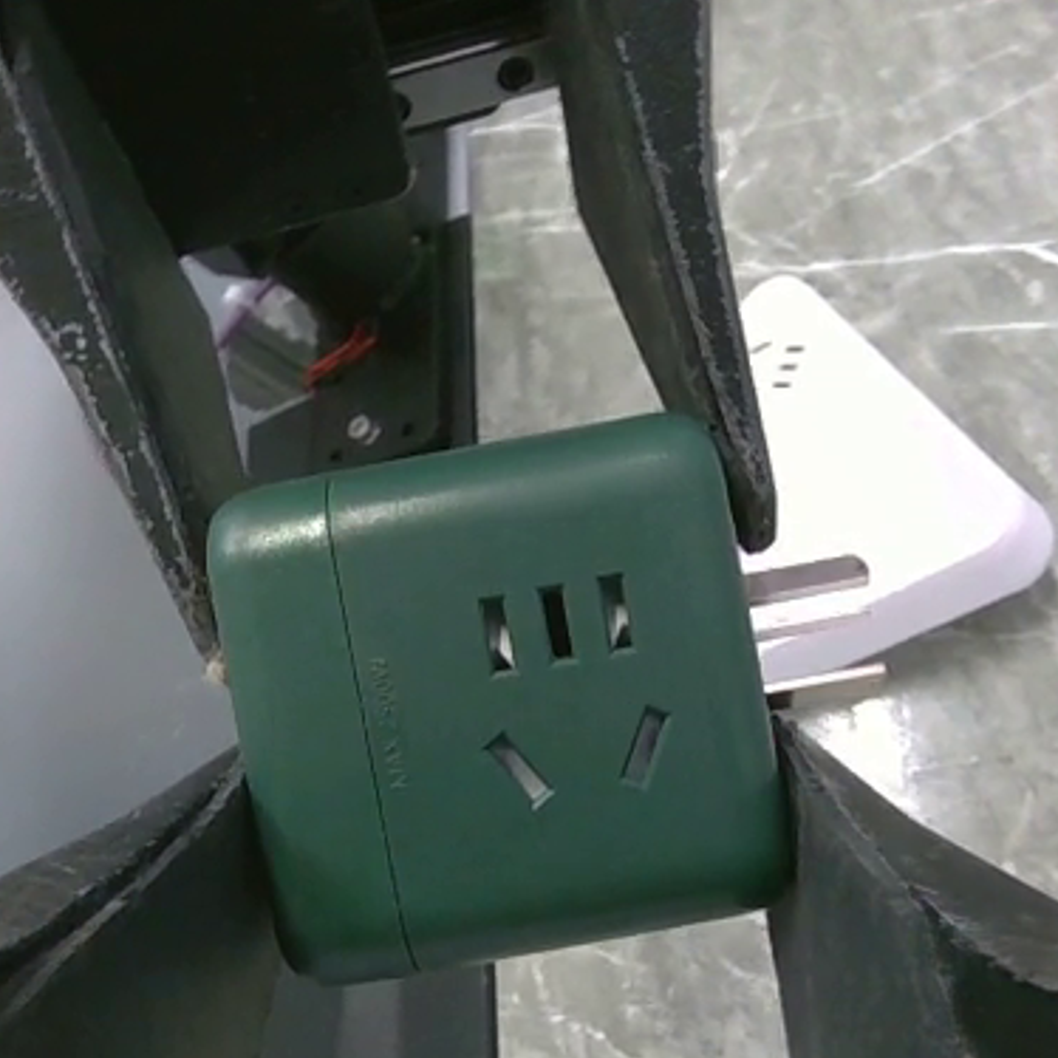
As seen in the photo, which lies farther from the camera: the white power strip or the dark green cube adapter at (x=504, y=734)?
Answer:
I think the white power strip.
Measure the width of the dark green cube adapter at (x=504, y=734) from the image.
Answer:
Maybe 5.5 cm.
Please compute the straight-line distance between the white power strip at (x=906, y=530) and the dark green cube adapter at (x=504, y=734).
Answer:
Roughly 21.8 cm.
